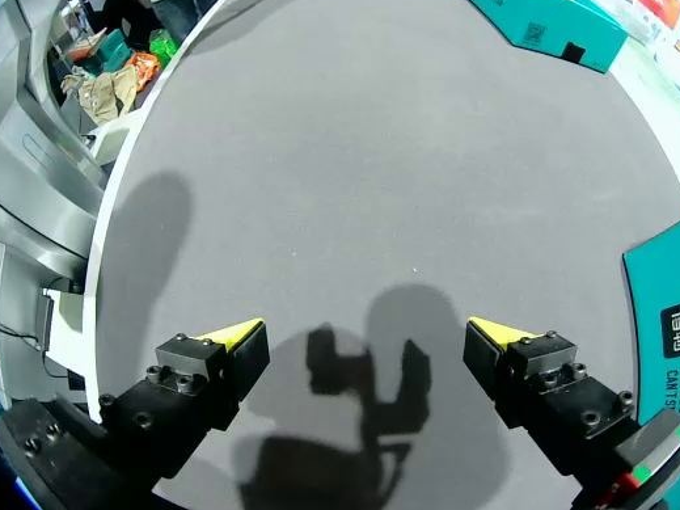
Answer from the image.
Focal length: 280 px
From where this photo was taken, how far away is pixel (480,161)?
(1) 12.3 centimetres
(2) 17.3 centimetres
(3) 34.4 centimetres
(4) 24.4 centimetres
4
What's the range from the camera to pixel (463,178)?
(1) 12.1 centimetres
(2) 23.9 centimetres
2
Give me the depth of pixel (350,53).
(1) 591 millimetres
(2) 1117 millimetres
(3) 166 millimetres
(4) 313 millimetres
4
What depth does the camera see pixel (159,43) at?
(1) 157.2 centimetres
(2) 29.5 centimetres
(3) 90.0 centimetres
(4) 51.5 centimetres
3
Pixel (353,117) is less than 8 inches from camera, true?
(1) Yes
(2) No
2
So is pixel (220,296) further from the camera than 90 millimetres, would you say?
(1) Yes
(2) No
1
